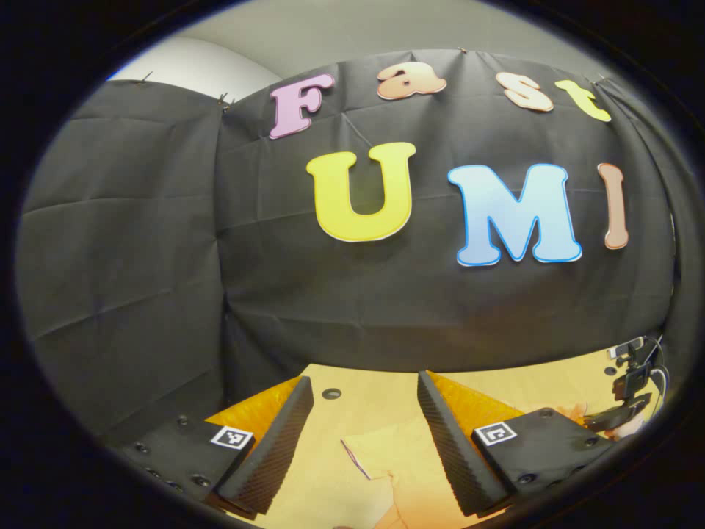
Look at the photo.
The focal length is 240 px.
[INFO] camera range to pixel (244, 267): 96.4 centimetres
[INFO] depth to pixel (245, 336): 95.1 centimetres
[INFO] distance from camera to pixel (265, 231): 92.3 centimetres
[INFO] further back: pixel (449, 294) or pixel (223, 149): Pixel (223, 149)
